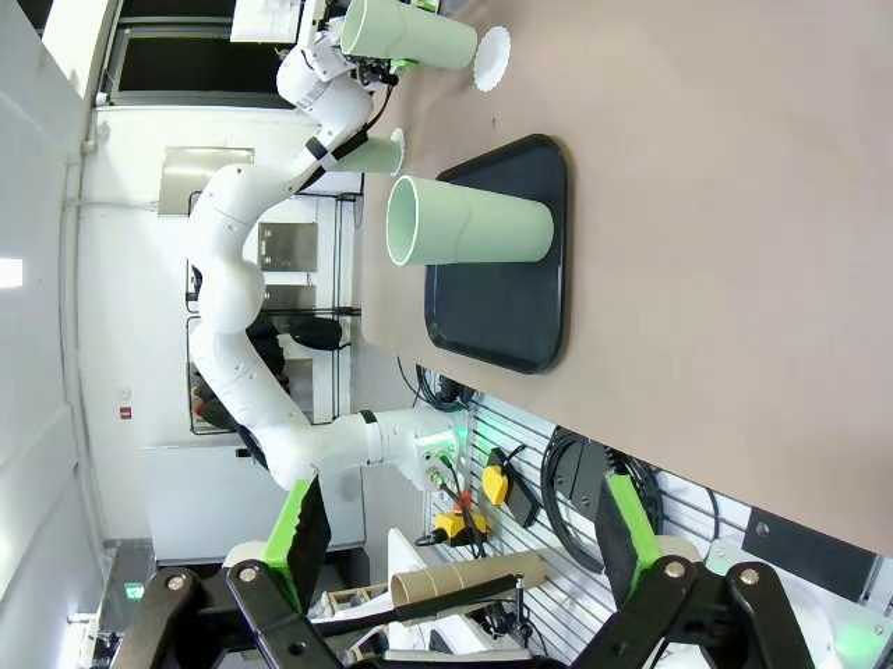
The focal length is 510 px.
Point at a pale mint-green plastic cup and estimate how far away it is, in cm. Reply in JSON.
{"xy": [441, 223], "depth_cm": 44.8}
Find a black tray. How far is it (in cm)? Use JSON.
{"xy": [491, 312], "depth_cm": 63.7}
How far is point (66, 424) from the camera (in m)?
3.213
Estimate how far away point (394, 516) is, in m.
3.810
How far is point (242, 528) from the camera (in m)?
4.068
